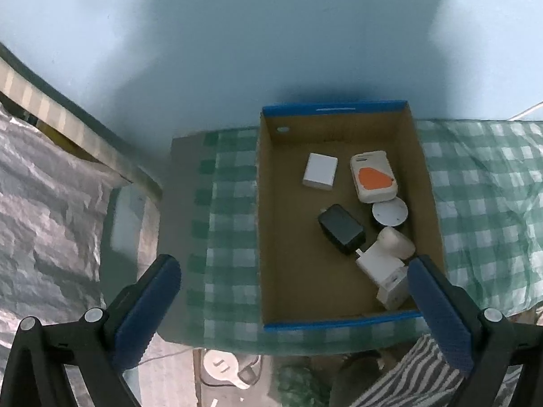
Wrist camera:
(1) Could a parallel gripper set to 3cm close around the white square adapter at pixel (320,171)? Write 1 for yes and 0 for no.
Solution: 0
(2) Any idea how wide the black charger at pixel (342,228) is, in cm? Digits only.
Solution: 4.8
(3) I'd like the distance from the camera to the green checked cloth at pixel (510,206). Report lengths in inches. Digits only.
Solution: 16.4
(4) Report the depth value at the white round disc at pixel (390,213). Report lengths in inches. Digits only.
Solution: 15.9
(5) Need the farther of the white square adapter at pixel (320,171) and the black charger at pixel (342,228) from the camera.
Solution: white square adapter
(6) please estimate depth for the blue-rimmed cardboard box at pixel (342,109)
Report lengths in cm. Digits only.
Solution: 41.6
